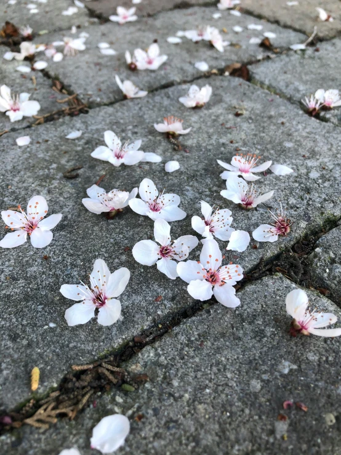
How much farther away does the gray paving stone at (175, 53) sit than the white cherry blossom flower at (211, 276)? 12.6 cm
distance camera the pink-tinged petal at (117, 282) 17.7 cm
In this image, is the fallen flower on pavement at (96, 295) over 9 cm away from the camera? yes
I need the actual distance from the white cherry blossom flower at (211, 276) to the pink-tinged petal at (117, 282), not the on-screen one. 3.1 cm
